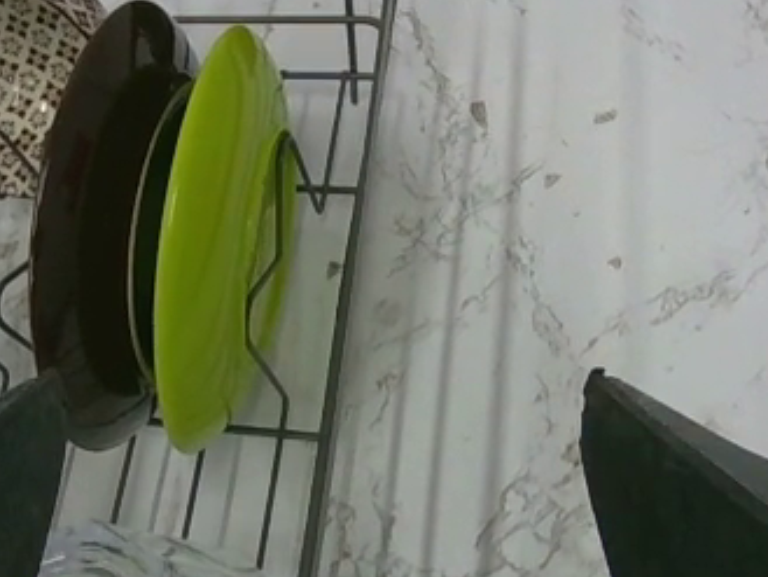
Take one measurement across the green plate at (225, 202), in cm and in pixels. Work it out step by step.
True size ≈ 13.7 cm
Opposite edges: (191, 452), (259, 42)
Apparent size = √((259 - 191)² + (452 - 42)²) = 416 px
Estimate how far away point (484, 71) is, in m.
0.432
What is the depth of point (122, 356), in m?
0.294
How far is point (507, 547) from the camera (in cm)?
33.8
